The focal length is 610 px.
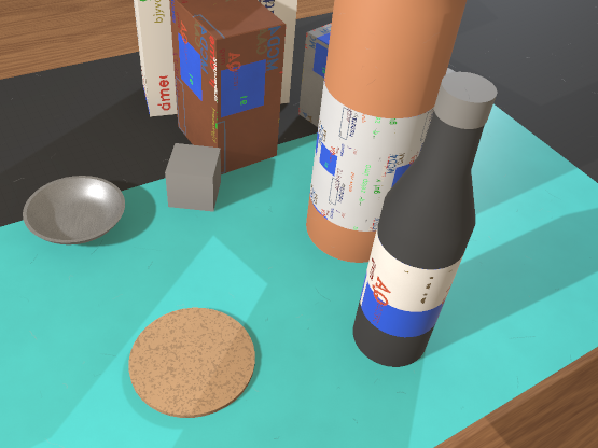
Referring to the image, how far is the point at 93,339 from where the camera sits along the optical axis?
1.531ft

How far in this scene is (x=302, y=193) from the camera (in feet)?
1.975

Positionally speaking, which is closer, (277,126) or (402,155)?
(402,155)

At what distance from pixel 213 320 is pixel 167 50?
0.293 metres

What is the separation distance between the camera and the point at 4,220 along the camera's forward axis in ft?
1.791

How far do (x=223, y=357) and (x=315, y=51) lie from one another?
0.330m

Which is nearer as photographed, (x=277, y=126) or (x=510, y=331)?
(x=510, y=331)

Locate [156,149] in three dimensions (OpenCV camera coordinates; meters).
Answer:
(-0.146, -0.077, 0.632)

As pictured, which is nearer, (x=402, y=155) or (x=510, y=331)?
(x=402, y=155)

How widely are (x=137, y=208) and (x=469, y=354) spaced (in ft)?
1.045

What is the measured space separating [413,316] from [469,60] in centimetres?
50.5

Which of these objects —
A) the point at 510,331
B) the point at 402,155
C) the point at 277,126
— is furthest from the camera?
the point at 277,126

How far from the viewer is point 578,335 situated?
1.660ft

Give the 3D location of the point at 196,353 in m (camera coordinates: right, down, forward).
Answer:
(-0.076, 0.097, 0.460)

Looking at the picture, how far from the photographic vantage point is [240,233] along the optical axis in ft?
1.828

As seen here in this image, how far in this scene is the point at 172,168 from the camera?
1.797 ft

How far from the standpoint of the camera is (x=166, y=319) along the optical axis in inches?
18.90

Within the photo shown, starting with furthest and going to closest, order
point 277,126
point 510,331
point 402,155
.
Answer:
point 277,126
point 510,331
point 402,155

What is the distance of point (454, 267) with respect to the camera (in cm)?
39.8

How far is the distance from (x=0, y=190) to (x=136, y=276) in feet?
0.557

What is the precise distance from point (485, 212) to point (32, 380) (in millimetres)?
425

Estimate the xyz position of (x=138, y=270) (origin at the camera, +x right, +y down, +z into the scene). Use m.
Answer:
(-0.134, 0.039, 0.517)

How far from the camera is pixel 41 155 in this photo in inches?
24.03
